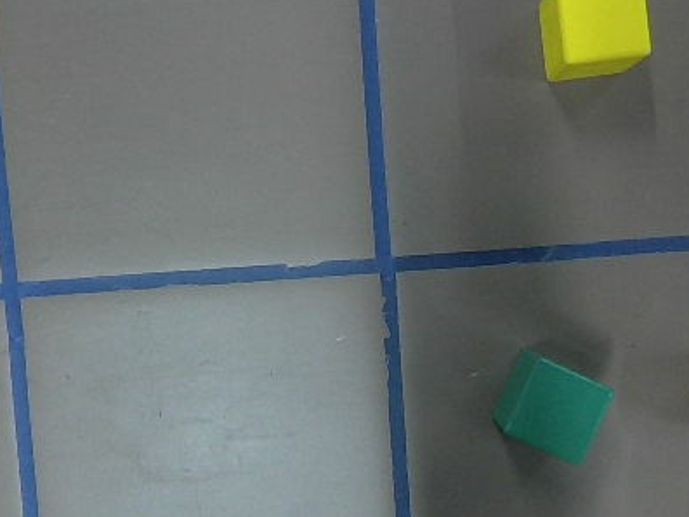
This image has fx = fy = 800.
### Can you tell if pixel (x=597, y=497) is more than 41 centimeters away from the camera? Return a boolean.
True

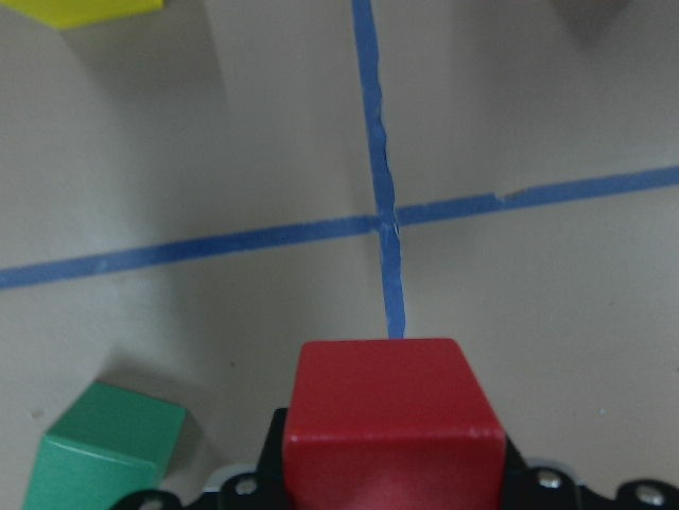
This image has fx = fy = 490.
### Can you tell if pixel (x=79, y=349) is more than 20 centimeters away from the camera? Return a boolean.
True

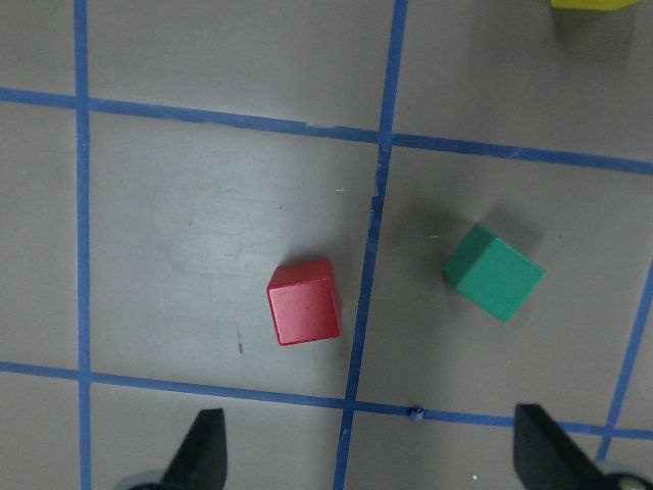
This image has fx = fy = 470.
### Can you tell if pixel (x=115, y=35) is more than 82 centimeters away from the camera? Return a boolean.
False

